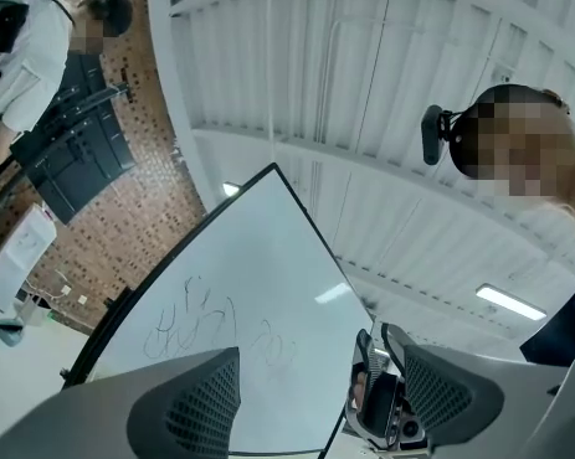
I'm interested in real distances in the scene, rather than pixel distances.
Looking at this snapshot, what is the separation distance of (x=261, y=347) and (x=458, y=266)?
2526mm

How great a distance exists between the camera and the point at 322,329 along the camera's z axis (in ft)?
2.45

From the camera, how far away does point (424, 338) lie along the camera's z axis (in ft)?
10.56

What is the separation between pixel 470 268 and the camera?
5.346ft

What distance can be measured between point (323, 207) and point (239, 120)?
150.2 centimetres

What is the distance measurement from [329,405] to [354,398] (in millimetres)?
930

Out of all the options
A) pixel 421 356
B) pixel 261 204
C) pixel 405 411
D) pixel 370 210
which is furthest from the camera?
pixel 370 210

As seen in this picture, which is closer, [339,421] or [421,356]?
[421,356]

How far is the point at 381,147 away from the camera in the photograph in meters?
1.52

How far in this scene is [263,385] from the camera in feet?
1.67

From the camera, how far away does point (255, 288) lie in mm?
565

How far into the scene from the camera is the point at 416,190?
55.25 inches

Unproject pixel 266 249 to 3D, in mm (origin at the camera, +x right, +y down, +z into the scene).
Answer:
(-70, 66, 616)

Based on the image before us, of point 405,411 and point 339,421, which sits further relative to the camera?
point 339,421

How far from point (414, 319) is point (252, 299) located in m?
3.89

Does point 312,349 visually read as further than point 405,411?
Yes

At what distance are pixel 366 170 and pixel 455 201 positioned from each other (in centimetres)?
84.7

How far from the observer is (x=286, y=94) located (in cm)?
166.9

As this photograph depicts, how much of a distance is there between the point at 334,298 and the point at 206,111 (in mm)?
2755

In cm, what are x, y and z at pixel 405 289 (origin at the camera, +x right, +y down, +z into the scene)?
(188.0, 94.9, 251.2)

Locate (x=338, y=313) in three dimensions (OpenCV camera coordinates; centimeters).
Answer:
(24.5, 41.7, 84.4)

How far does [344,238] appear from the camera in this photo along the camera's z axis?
259.8cm

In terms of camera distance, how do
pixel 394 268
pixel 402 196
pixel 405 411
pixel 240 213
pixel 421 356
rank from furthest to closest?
pixel 394 268
pixel 402 196
pixel 240 213
pixel 405 411
pixel 421 356
